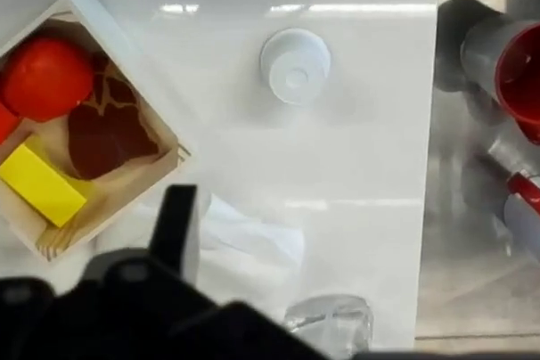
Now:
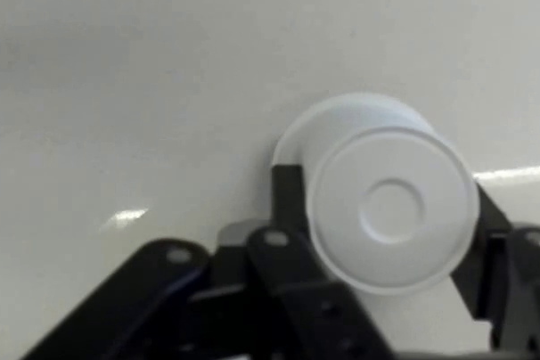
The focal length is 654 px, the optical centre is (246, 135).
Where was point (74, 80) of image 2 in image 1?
out of view
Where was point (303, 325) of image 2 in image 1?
on the gripper
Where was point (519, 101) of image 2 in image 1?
[407, 9]
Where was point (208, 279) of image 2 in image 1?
on the gripper
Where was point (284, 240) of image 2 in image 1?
on the gripper
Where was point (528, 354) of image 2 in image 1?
on the gripper
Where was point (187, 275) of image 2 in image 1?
on the gripper
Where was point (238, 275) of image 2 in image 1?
on the gripper
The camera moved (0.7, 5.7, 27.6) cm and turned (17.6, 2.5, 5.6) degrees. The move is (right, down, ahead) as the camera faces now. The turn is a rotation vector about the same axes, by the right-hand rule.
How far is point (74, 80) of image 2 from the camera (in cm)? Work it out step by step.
In image 1: out of view, so can't triangulate
Depth ≈ 19.1 cm
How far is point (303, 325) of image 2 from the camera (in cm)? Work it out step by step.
In image 1: it moves with the camera, so can't triangulate
Depth ≈ 9.3 cm
